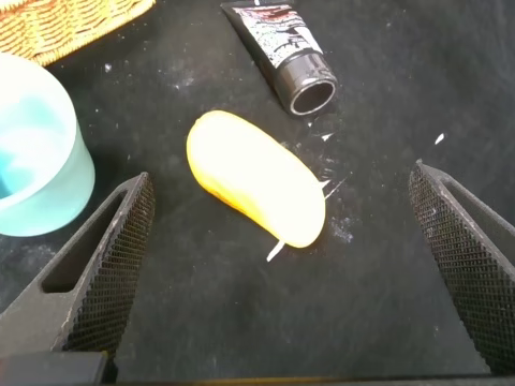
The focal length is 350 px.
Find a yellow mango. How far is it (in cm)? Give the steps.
Position in the image: (253, 175)
Edges: (191, 131), (324, 221)
Apparent span = √((324 - 191)² + (221 - 131)²) = 161 px
Real span ≈ 11.6 cm
Distance = focal length · real span / apparent span = 350 · 11.6 / 161 = 25.2 cm
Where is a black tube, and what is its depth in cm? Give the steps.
Position in the image: (282, 46)
Edges: (257, 65), (310, 32)
Apparent span = √((310 - 257)² + (65 - 32)²) = 62 px
Real span ≈ 5.3 cm
Distance = focal length · real span / apparent span = 350 · 5.3 / 62 = 29.9 cm
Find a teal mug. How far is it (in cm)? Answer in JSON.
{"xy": [5, 171], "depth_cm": 23.6}
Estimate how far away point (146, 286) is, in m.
0.240
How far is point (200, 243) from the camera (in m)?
0.258
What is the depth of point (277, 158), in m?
0.244
